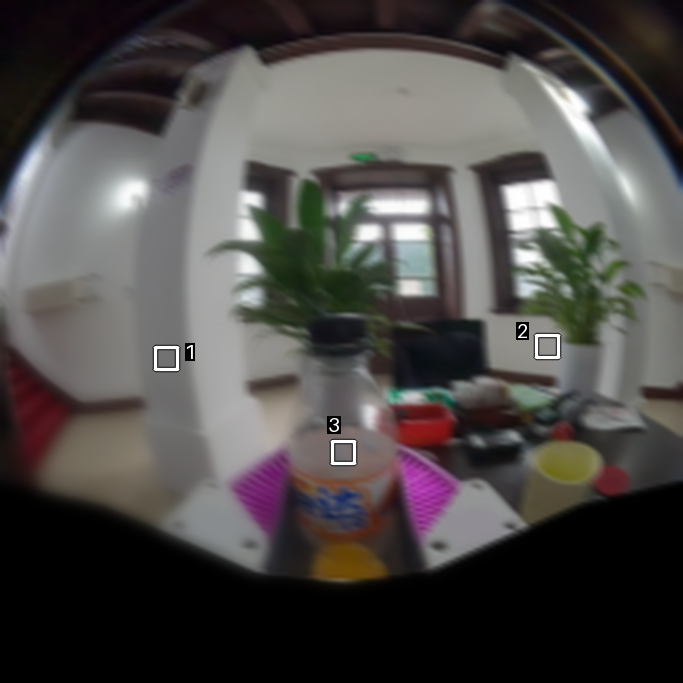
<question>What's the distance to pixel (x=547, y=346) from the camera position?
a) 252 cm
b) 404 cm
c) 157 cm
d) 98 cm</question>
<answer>a</answer>
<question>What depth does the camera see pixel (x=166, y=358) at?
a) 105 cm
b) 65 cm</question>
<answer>a</answer>
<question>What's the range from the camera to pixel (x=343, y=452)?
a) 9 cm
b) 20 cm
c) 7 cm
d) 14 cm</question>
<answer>a</answer>
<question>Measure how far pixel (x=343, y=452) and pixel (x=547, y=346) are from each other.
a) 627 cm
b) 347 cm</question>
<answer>b</answer>
